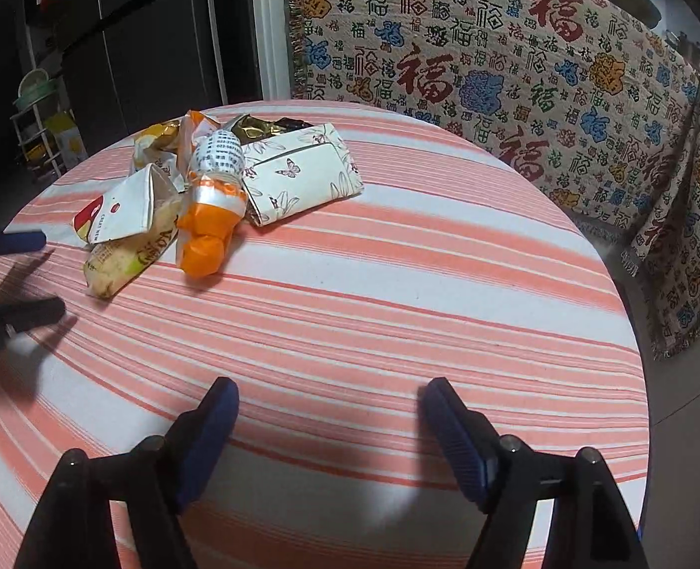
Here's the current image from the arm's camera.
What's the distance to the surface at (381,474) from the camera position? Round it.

The surface at (381,474) sits 10cm from the camera.

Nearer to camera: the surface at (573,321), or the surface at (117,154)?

Between the surface at (573,321) and the surface at (117,154), the lens is nearest to the surface at (573,321).

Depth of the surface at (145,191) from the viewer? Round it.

In this image, the depth of the surface at (145,191) is roughly 14cm.

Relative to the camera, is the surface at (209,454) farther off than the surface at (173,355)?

no

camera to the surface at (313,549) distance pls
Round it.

The distance from the camera to the surface at (313,549) is 8cm.

